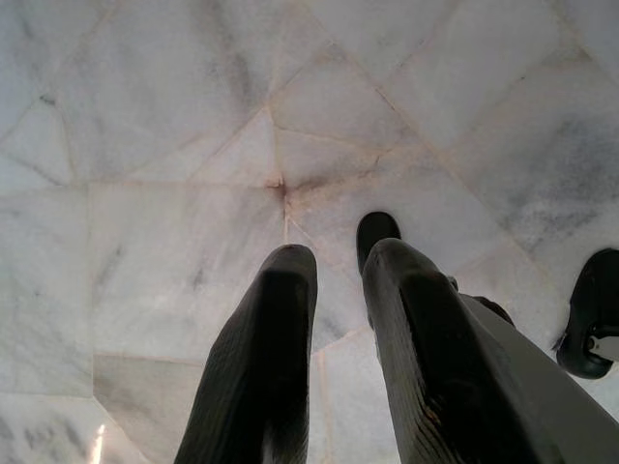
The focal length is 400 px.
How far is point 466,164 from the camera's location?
2.020ft

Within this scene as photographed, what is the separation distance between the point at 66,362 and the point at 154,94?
548 mm

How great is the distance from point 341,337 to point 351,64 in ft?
1.48

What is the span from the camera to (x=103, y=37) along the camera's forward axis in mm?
696

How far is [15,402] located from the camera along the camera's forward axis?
2.645 ft

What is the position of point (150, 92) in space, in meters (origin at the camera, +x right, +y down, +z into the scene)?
(-0.282, -0.246, 0.689)

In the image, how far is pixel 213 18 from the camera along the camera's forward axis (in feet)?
2.17

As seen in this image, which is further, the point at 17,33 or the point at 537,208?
the point at 17,33

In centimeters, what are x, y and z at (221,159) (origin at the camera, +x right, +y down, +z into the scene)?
(-15.5, -12.7, 67.9)

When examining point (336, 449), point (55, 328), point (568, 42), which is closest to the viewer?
point (568, 42)

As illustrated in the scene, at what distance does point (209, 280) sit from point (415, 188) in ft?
1.27

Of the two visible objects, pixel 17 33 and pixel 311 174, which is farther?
pixel 17 33

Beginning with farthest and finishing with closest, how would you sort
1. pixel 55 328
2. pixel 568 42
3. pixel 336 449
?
pixel 55 328
pixel 336 449
pixel 568 42

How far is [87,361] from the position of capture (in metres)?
0.77

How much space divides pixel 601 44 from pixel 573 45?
38mm

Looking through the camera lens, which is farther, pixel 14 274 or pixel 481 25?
pixel 14 274

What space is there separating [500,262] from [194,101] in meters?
0.57

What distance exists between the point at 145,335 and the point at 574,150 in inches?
31.14

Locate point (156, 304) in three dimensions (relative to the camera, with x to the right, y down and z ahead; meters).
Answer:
(-0.286, 0.133, 0.728)

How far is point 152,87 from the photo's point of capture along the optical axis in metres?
0.69

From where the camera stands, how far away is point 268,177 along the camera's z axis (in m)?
0.67

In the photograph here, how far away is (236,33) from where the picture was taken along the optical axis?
2.151ft

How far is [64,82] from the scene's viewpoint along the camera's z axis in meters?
0.72
